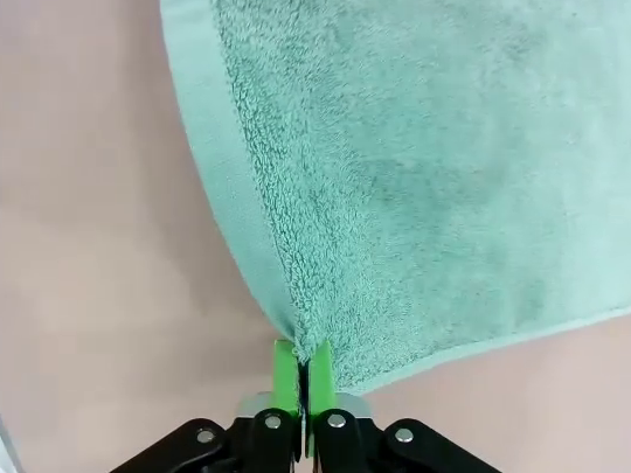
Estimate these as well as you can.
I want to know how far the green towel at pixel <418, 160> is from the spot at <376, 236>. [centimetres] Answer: Around 3.4 centimetres.
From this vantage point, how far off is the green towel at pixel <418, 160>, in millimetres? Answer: That's 162 millimetres.
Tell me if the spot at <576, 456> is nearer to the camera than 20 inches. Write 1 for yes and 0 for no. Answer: 1
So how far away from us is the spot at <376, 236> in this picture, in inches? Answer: Close to 6.5 inches.
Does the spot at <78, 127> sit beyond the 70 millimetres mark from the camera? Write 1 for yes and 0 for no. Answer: 1
